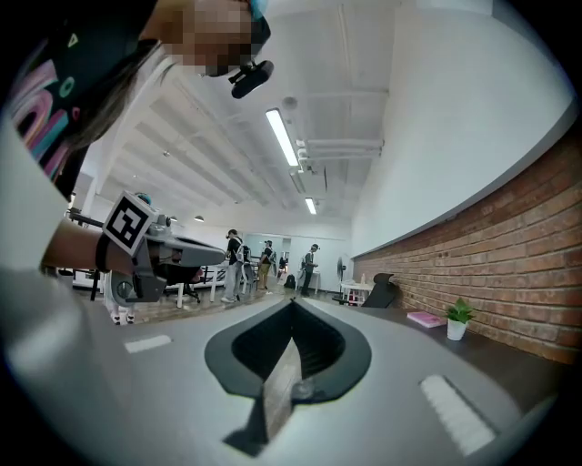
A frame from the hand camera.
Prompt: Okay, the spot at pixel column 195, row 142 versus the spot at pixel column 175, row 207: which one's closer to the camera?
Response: the spot at pixel column 195, row 142

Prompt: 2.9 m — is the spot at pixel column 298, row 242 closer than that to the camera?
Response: no

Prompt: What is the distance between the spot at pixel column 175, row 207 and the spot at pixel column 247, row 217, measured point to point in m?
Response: 3.50 m

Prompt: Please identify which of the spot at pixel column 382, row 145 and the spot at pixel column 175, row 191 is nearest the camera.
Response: the spot at pixel column 382, row 145

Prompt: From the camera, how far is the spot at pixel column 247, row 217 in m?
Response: 5.17 m

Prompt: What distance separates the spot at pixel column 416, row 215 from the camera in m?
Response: 0.87 m

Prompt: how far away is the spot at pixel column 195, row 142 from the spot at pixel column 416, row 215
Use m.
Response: 3.94 m

